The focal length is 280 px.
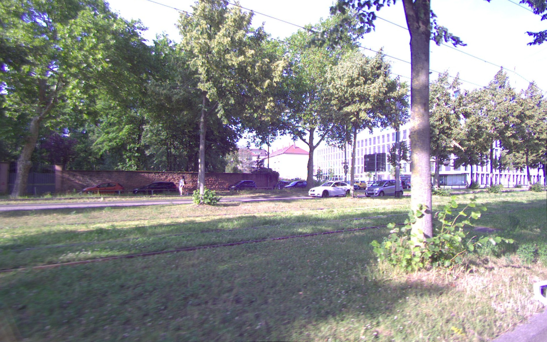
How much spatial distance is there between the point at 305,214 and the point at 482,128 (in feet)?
87.0

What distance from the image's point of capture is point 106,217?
941 centimetres

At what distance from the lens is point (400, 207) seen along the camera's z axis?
40.4 ft

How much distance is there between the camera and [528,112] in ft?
87.4

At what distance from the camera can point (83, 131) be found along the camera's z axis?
47.6 m

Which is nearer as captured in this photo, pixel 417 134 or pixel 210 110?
pixel 417 134

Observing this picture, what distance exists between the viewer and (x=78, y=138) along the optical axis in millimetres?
46216

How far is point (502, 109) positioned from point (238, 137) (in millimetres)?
27821

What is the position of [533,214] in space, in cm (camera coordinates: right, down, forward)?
(1029, 158, 1120)

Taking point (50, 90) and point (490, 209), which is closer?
point (490, 209)

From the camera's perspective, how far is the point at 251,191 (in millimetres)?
27745

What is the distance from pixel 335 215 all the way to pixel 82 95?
14092mm

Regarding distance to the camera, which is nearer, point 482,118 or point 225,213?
point 225,213

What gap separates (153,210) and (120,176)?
2437 centimetres

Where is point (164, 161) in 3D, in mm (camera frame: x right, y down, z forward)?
(-15008, -1550, 37933)

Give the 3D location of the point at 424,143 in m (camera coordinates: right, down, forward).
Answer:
(2.06, -0.39, 3.87)

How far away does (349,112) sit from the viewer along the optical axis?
57.5 ft

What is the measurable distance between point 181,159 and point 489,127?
40279mm

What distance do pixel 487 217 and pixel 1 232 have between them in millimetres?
14774

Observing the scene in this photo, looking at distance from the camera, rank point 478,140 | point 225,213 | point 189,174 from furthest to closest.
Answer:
1. point 189,174
2. point 478,140
3. point 225,213

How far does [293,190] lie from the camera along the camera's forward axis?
27769 mm

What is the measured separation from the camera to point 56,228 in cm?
700

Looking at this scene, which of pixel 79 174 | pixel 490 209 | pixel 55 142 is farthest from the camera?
pixel 55 142
